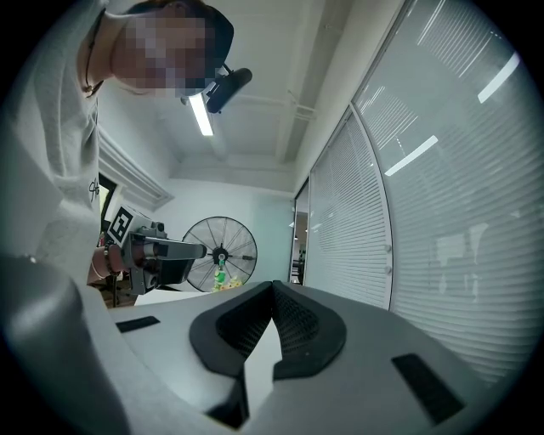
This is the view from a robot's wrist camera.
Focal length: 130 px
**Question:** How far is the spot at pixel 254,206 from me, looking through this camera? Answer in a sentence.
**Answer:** It's 2.62 meters away.

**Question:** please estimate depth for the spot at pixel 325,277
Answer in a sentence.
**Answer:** The camera is 1.02 meters from the spot at pixel 325,277.

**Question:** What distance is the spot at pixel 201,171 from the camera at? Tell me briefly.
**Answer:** About 2.77 meters from the camera.

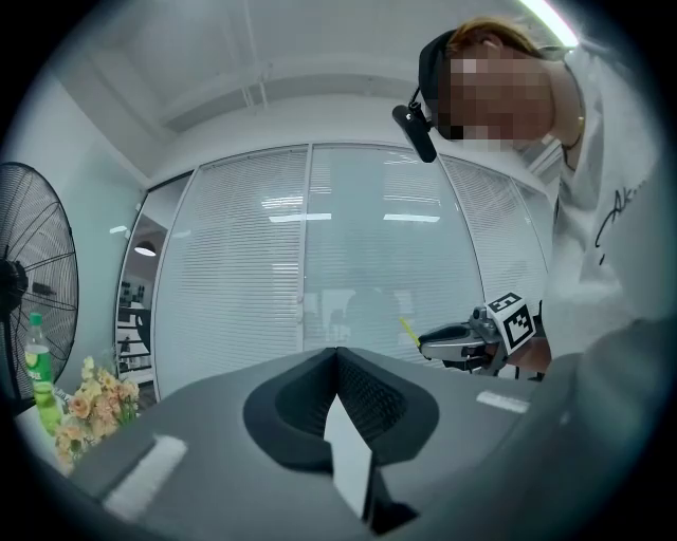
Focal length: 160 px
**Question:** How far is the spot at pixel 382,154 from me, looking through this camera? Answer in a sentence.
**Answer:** It's 1.12 meters away.

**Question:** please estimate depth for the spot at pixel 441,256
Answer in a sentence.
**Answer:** The camera is 0.88 meters from the spot at pixel 441,256.

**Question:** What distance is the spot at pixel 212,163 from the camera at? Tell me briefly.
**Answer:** About 1.08 meters from the camera.

